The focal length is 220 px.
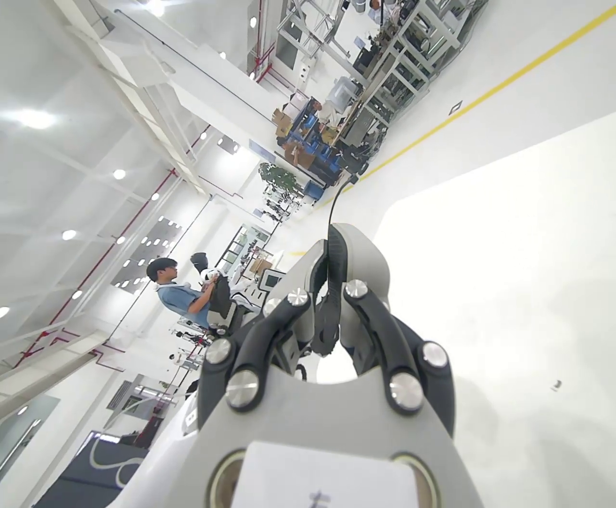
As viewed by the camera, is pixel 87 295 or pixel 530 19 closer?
pixel 530 19

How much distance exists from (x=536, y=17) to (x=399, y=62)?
5.331ft

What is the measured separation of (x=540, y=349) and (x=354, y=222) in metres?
2.72

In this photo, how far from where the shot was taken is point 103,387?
5.11 metres

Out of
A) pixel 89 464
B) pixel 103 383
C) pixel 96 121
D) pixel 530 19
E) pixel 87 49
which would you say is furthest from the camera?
pixel 103 383

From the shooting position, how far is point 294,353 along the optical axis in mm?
84

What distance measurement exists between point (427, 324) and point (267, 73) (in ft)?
26.94

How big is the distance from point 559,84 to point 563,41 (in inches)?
19.31

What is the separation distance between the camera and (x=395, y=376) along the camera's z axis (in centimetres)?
6.0

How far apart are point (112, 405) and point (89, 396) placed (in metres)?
0.56

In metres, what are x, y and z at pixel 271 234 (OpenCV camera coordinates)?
(-1.823, -0.087, 7.093)

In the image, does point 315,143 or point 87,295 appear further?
point 87,295

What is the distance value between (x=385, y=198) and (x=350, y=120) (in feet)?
7.13

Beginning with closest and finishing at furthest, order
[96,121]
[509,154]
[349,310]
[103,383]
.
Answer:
[349,310]
[509,154]
[96,121]
[103,383]

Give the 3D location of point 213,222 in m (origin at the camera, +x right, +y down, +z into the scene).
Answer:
(-3.666, -0.477, 6.957)

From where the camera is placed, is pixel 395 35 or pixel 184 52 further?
pixel 184 52

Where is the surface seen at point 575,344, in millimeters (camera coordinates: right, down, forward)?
(257, 111, 221)

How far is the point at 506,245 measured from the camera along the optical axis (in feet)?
1.11

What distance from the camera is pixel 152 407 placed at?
4.89 meters

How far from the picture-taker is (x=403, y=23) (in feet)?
9.78

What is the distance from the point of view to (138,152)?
564.5 centimetres

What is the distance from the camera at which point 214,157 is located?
6981mm

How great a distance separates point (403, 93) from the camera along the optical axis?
3.69 metres
